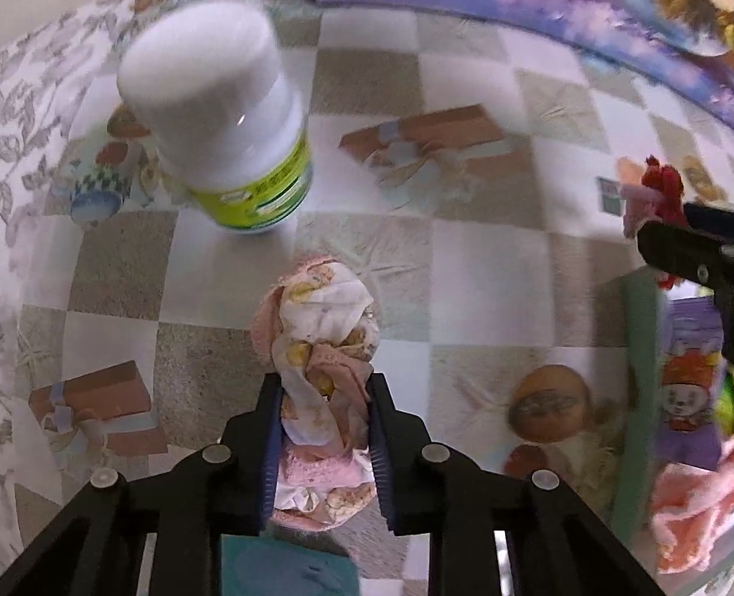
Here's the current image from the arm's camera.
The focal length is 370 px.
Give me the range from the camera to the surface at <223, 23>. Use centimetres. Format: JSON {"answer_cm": 8.1}
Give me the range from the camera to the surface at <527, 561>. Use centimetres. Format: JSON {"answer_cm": 5.4}
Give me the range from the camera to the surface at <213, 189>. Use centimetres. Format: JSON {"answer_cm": 12.0}
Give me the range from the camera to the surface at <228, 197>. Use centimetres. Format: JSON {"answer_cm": 12.6}
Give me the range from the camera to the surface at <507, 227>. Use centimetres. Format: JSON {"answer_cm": 18.1}
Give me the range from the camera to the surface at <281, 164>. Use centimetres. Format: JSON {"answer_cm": 12.4}
